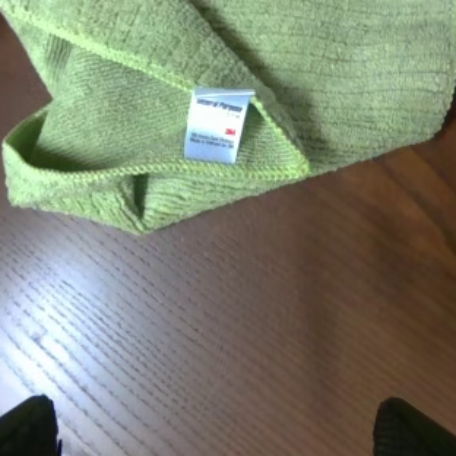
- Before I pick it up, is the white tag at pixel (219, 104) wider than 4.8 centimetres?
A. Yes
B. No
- B
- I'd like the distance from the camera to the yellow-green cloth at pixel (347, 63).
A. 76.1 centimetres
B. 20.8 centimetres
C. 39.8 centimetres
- B
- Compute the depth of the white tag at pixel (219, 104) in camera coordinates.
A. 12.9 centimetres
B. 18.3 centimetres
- B
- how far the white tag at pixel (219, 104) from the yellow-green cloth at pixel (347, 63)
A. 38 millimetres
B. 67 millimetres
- B
